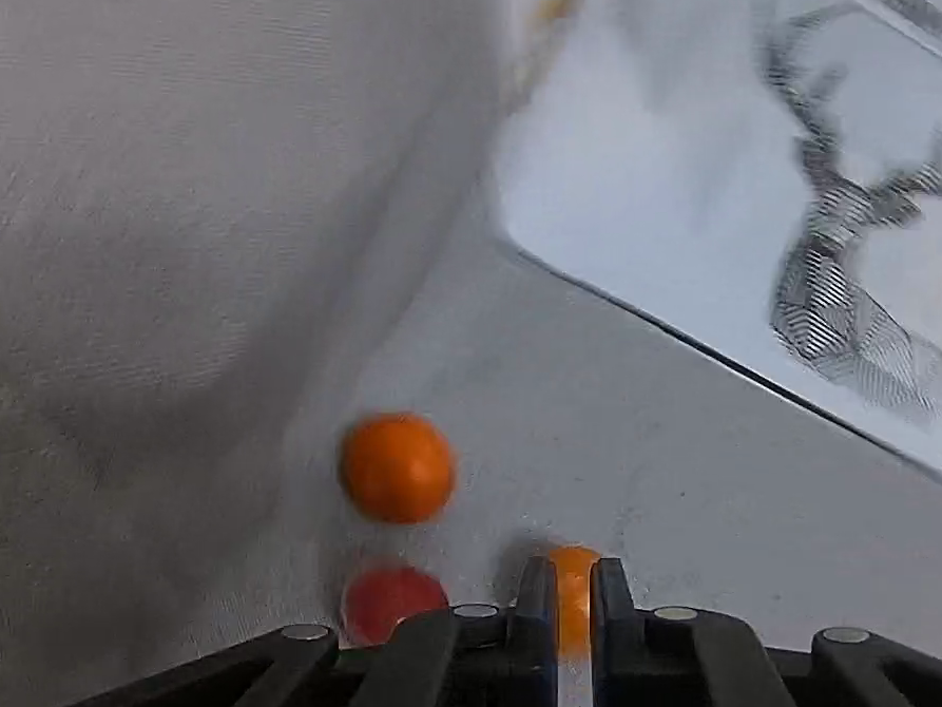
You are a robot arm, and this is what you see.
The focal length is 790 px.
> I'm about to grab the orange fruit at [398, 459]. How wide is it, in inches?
1.6 in.
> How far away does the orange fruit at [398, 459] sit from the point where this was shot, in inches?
9.9 in.
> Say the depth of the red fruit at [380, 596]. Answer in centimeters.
22.9 cm.
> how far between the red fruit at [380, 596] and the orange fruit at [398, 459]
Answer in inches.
1.8 in.
